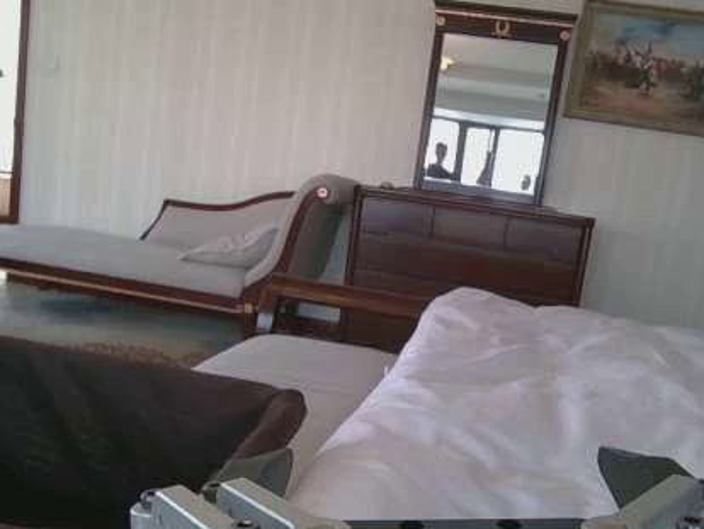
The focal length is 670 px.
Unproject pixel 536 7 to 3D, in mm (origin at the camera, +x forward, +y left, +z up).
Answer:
(3485, -958, 1327)

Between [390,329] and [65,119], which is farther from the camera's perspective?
[65,119]

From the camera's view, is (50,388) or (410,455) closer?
(410,455)

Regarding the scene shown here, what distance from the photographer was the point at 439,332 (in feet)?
3.811

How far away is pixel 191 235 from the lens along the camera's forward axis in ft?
12.117

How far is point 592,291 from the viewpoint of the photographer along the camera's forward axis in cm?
353.6

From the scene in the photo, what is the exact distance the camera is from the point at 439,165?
3604mm

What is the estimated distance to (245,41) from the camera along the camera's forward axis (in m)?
3.763

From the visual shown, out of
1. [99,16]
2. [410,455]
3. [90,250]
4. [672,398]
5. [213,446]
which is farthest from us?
[99,16]

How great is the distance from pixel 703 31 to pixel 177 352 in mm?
3016

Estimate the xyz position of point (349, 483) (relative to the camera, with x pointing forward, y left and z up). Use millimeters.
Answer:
(483, 2, -160)

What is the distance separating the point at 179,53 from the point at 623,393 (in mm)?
3454

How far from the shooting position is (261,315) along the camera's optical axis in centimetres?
185.7

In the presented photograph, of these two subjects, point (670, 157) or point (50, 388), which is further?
point (670, 157)

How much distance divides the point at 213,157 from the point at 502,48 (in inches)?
65.54

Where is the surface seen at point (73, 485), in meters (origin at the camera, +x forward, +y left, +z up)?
(0.698, 0.283, -0.227)

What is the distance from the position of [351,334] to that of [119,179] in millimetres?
1645

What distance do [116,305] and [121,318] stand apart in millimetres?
300

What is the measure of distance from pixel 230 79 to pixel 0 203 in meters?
1.954

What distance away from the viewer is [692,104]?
3.362 metres

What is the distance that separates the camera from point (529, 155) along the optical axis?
3520 millimetres

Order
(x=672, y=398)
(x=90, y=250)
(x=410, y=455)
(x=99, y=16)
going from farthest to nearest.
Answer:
(x=99, y=16)
(x=90, y=250)
(x=672, y=398)
(x=410, y=455)

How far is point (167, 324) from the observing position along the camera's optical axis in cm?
352.0
